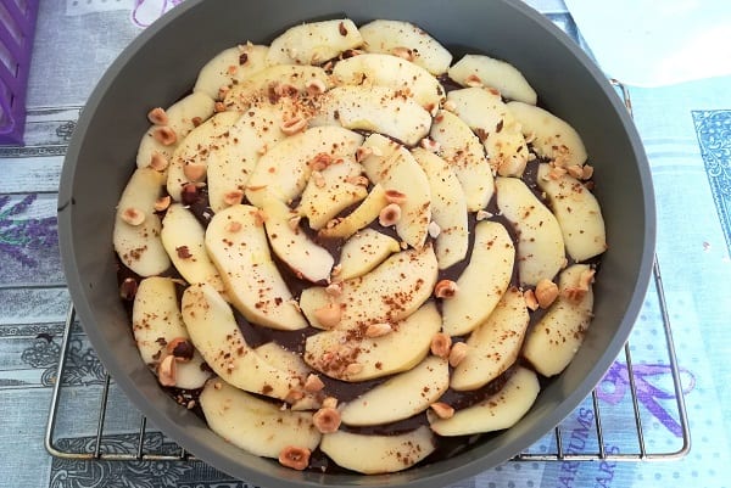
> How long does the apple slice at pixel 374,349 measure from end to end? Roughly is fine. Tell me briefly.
I'd guess 0.06 meters.
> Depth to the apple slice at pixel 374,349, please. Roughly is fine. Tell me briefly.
0.54 meters from the camera.
